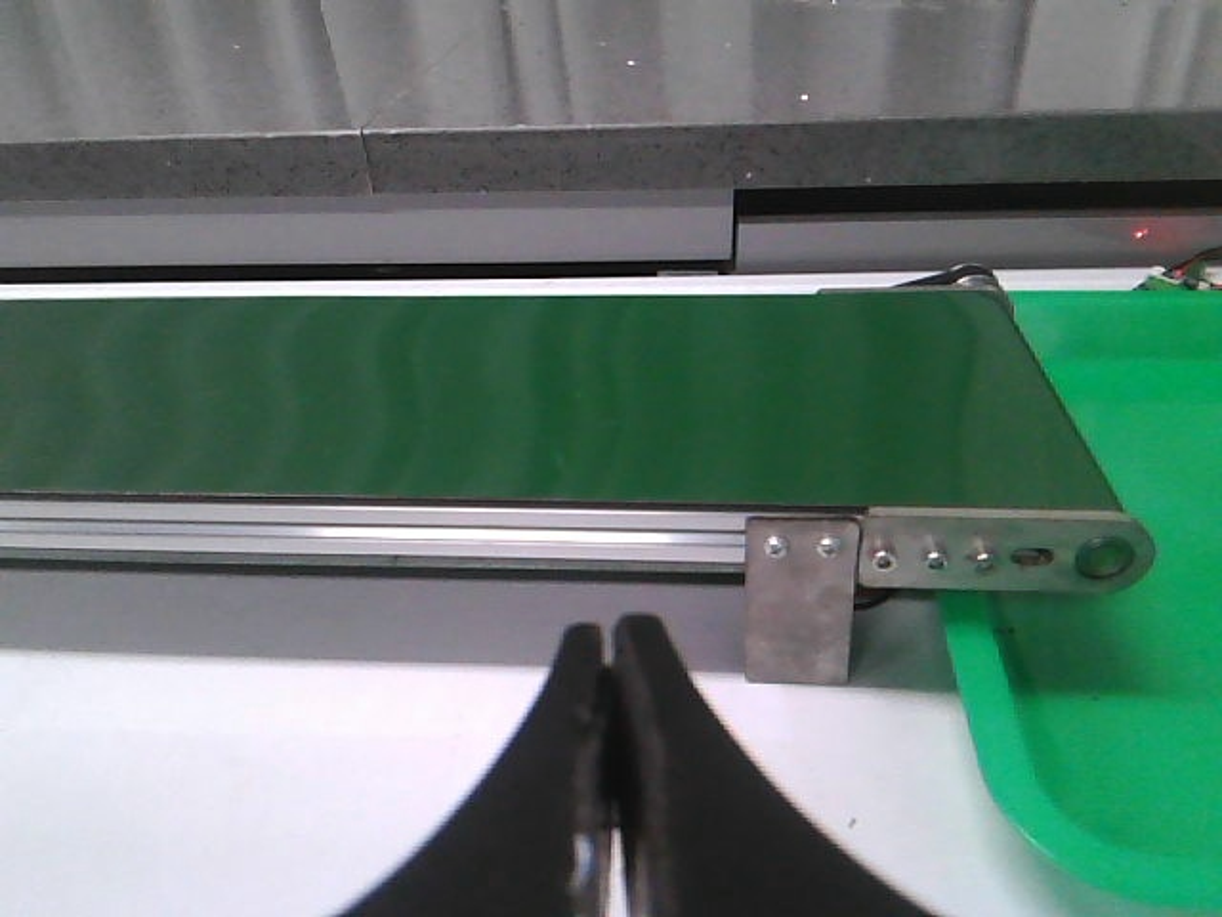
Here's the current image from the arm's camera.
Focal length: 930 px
<question>The green tray at (1093,696) doesn't move. Which way, right or left, does the metal bracket need to travel in the image to reach it?</question>
<answer>right</answer>
<question>Check this for me: is the metal bracket wider than 0.05 m?</question>
<answer>No.</answer>
<question>Vertically in the image, from the metal bracket to the green tray at (1093,696): up or down?</question>
<answer>down</answer>
